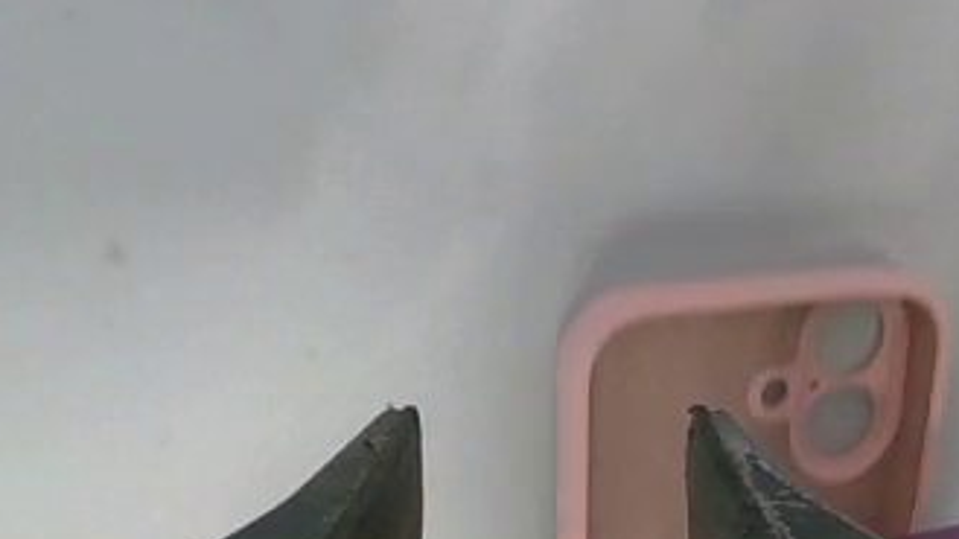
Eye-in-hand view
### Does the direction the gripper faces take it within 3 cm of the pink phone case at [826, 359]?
No.

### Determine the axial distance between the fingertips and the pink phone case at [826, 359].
4.5 cm.

